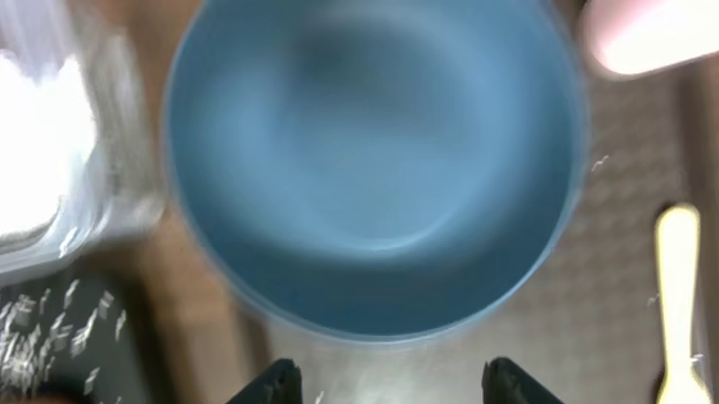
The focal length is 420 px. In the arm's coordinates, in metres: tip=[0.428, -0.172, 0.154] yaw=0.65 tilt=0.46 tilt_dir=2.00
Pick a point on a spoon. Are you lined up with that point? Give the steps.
Spoon: at (684, 403)
Going straight down, the gripper lands at: (359, 289)
Offset right in the picture ≈ 0.211 m
Offset up in the picture ≈ -0.075 m
Picture right, in the arm's axes = (cos(yaw), sin(yaw)) = (cos(0.65), sin(0.65)) = (0.796, 0.605)
Picture up, in the arm's axes = (-sin(yaw), cos(yaw)) = (-0.605, 0.796)
Move = offset right × picture right + offset up × picture up = 0.211 × (0.796, 0.605) + (-0.075) × (-0.605, 0.796) = (0.213, 0.068) m
Goal = tip + move = (0.428, -0.172) + (0.213, 0.068) = (0.641, -0.104) m
Distance to move = √(0.213² + 0.068²) = 0.224 m
Lined up (within 0.02 m)? 0.224 ≥ 0.02, so no
